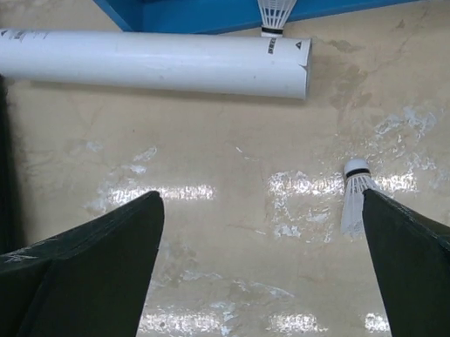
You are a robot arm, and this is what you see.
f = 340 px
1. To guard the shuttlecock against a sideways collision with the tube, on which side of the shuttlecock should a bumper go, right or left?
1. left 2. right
1.
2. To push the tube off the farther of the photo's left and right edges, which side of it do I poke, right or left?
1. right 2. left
2.
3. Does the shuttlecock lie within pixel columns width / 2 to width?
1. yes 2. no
1.
